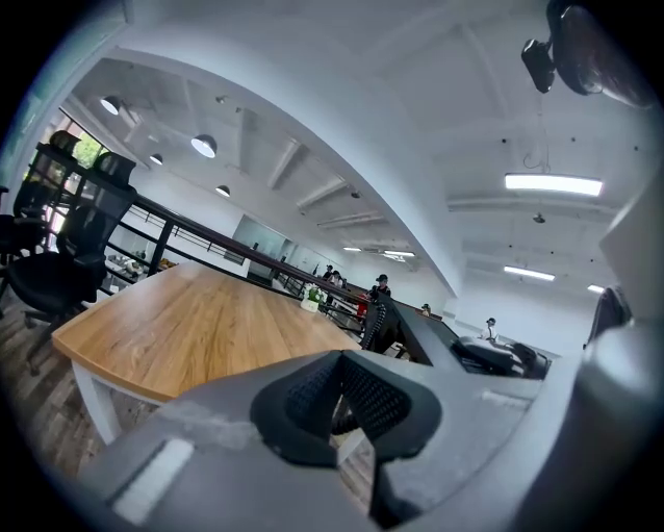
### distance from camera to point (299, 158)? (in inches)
Roughly 144.1 inches from the viewpoint.

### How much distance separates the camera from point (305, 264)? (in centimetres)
I'd say 582.9 centimetres.

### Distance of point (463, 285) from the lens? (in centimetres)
It's roughly 408.3 centimetres from the lens.

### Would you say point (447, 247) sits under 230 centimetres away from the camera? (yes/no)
no

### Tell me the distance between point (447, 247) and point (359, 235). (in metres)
About 3.345 metres, straight-line.

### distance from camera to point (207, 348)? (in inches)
The depth is 11.5 inches.

